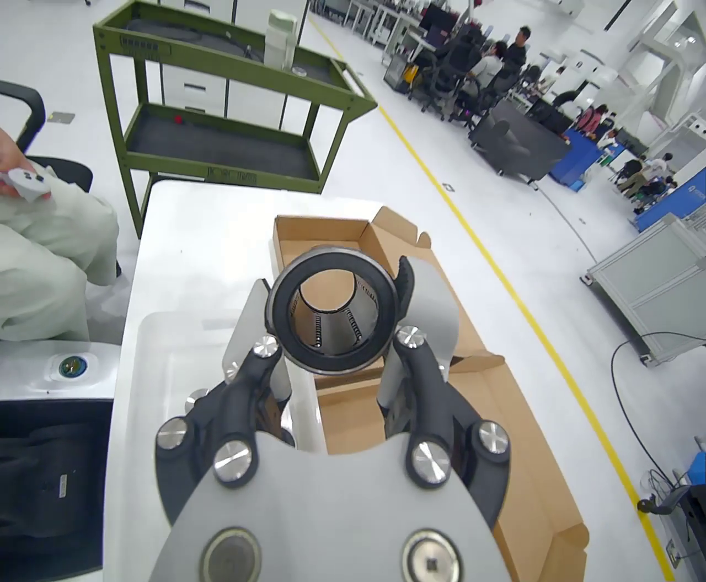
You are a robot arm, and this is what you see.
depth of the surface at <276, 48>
0.74 m.
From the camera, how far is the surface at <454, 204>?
2.32 m.
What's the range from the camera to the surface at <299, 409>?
0.37 m.
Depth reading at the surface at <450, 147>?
3.25 m.
